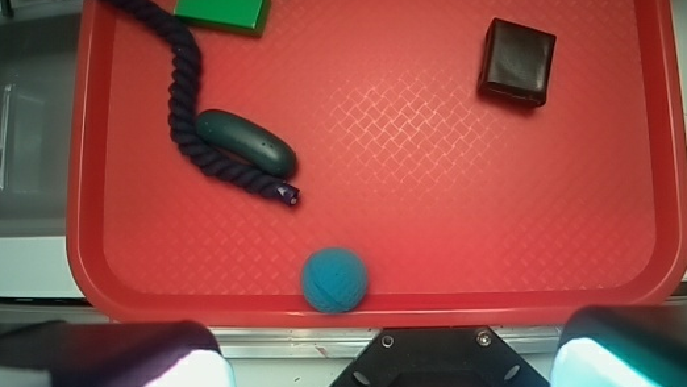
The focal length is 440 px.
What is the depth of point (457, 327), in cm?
27.1
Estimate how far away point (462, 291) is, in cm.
28.6
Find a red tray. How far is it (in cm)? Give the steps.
Pixel: (636, 133)
Opposite edges: (74, 110), (681, 104)
Size in the image = sqrt((681 - 74)^2 + (110 - 104)^2) = 607 px
Physical size: about 41.4 cm
Depth = focal length * physical size / size in the image = 440 * 41.4 / 607 = 30.0 cm
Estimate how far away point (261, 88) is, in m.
0.301
